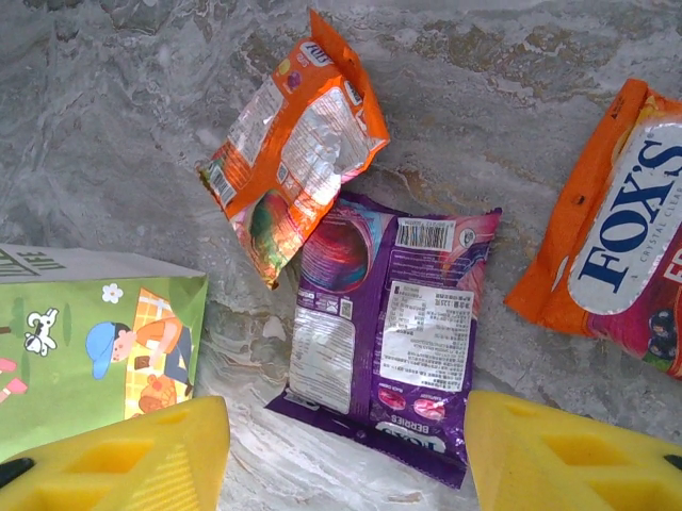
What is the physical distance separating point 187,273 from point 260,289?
64 mm

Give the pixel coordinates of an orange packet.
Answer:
(293, 139)

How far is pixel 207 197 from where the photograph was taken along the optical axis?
364 mm

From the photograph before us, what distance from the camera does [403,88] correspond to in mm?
289

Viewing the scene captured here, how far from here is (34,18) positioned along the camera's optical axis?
0.511 meters

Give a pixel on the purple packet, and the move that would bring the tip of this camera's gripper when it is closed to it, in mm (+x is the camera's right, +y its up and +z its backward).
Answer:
(389, 320), offset (27, -3, -154)

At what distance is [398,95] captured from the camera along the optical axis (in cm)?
29.0

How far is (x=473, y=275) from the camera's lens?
236mm

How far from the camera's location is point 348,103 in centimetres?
26.0

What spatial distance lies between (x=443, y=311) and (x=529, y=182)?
0.309ft

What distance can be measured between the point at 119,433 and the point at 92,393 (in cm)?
22.6

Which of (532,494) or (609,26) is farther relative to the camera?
(609,26)

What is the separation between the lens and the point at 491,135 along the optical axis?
0.261 m

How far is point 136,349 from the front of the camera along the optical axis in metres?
0.287

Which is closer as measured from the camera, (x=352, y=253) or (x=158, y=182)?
(x=352, y=253)

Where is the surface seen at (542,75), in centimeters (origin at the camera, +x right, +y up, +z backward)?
(12.1, 11.0, -25.0)

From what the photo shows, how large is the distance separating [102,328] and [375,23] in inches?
11.10

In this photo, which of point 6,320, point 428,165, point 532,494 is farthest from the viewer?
point 428,165

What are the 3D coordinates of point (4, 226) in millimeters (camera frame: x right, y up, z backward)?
(-419, 37, -511)
